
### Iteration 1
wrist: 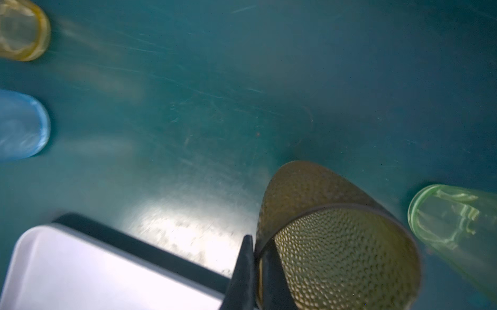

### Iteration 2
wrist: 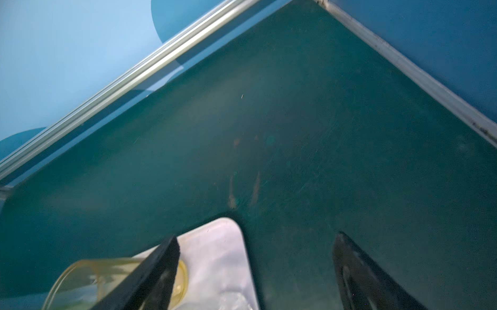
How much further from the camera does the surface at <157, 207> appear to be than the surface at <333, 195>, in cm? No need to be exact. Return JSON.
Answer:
{"estimate_cm": 12}
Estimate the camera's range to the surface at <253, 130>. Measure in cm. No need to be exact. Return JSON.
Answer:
{"estimate_cm": 35}
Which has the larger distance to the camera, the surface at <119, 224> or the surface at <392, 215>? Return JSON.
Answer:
{"estimate": "surface at <119, 224>"}
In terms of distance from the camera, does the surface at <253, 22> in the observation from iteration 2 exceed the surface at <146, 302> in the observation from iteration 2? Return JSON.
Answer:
{"estimate": true}
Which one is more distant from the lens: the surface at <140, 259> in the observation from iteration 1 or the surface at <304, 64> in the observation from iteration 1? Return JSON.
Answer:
{"estimate": "surface at <140, 259> in the observation from iteration 1"}
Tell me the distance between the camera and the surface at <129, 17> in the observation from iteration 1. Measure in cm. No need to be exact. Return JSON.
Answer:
{"estimate_cm": 17}
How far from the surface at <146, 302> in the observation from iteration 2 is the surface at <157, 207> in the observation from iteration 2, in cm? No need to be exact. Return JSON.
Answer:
{"estimate_cm": 33}
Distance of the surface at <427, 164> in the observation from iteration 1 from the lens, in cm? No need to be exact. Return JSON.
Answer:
{"estimate_cm": 18}
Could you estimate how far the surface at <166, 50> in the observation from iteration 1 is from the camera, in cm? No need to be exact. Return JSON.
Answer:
{"estimate_cm": 18}
